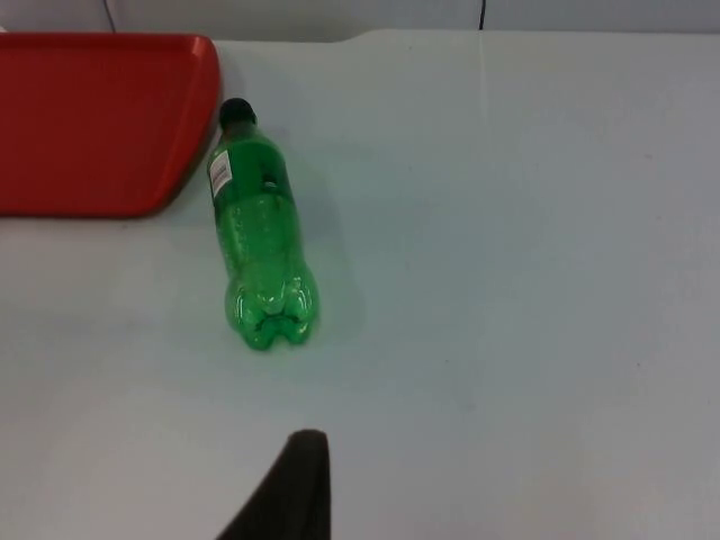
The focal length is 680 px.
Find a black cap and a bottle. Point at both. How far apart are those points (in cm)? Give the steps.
Black cap: at (236, 109), depth ≈ 58.0 cm
Bottle: at (271, 295), depth ≈ 44.8 cm
Gap in the image plane ≈ 16.2 cm
Depth gap = 58.0 − 44.8 = 13.2 cm
Total distance = √(gap in the image plane² + depth gap²) = √(16.2² + 13.2²) = 20.9 cm
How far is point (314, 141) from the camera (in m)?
0.620
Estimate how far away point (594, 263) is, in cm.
52.3
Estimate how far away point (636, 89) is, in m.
0.663
